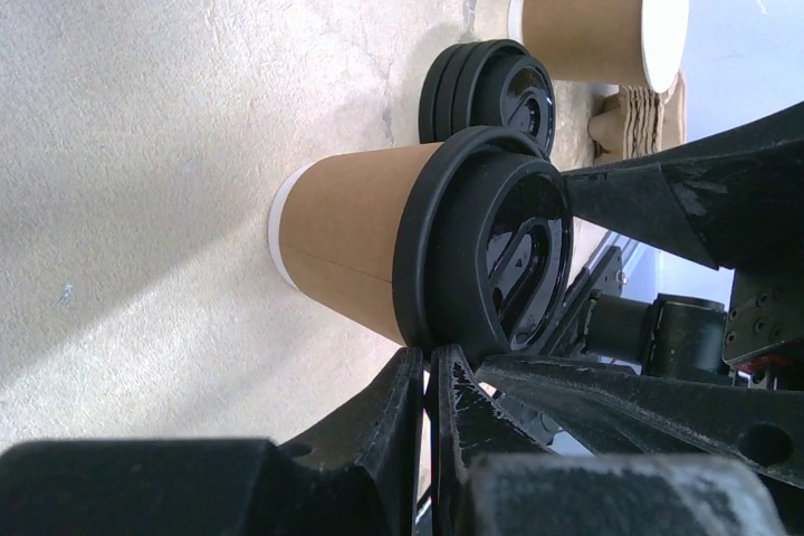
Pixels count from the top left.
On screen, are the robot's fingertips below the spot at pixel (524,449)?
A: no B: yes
A
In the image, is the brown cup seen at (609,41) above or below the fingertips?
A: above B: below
A
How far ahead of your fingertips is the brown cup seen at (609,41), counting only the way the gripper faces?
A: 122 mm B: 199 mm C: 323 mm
B
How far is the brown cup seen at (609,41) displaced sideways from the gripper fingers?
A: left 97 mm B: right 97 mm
B
